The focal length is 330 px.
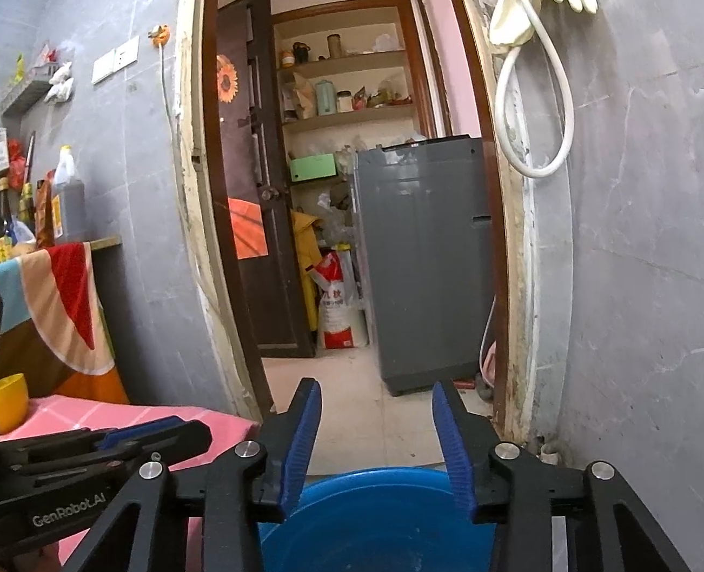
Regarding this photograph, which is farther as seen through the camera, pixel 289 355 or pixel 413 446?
pixel 289 355

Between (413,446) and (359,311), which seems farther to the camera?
(359,311)

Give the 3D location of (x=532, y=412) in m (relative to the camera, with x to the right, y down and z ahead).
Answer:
(0.471, 0.330, 0.731)

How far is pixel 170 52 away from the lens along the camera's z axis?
571mm

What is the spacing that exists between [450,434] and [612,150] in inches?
23.68

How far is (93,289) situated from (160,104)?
1.462 ft

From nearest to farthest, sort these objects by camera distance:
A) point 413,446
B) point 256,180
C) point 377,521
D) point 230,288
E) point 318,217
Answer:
point 377,521, point 230,288, point 413,446, point 256,180, point 318,217

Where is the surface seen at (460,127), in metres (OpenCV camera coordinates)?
(0.512, -0.772, 1.420)

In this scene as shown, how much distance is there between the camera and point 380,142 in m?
1.836

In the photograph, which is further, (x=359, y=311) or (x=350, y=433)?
(x=359, y=311)

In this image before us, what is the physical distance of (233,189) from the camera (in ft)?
4.725

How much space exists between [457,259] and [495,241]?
28.0 centimetres

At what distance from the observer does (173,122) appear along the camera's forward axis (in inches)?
24.37

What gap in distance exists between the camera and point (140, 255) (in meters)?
0.685

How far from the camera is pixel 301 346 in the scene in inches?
62.84

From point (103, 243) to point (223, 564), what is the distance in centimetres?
81.5

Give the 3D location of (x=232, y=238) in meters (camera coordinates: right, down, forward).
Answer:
(-0.305, -0.123, 0.802)

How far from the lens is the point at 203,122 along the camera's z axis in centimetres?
66.7

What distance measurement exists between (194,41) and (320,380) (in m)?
1.294

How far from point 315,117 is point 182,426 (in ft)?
6.288

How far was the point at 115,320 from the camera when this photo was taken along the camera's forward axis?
2.371 ft

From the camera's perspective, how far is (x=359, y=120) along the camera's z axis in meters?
1.810

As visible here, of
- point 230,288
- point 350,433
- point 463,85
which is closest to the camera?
point 230,288
